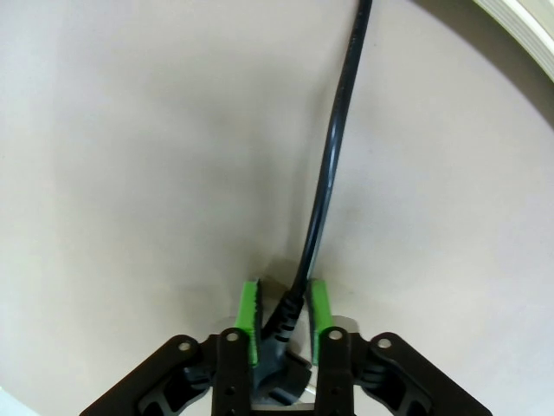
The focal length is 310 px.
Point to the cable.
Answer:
[331, 165]

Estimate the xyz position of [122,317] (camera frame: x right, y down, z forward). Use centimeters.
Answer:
(-8.8, 5.9, 15.8)

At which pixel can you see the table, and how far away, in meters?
(131, 147), 0.135 meters

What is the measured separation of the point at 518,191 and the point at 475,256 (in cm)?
4.8

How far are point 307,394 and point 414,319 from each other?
0.075 metres

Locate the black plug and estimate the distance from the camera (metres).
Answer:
[281,351], 0.142 metres

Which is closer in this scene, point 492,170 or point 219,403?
point 219,403

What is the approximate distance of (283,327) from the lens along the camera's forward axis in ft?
0.464

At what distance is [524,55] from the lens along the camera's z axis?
0.126 meters

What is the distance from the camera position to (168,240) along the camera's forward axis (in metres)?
0.147

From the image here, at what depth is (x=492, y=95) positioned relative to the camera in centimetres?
13.3

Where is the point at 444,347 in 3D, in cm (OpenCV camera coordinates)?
(10.9, 8.7, 17.3)

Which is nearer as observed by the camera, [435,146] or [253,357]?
[253,357]

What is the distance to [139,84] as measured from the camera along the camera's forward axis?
128 millimetres

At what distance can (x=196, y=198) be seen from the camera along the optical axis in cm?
14.3

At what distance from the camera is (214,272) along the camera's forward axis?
0.152 metres

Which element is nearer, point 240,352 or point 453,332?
point 240,352

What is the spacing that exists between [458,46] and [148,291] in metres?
0.207

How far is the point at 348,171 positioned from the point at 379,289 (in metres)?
0.066

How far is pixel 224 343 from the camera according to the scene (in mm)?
95
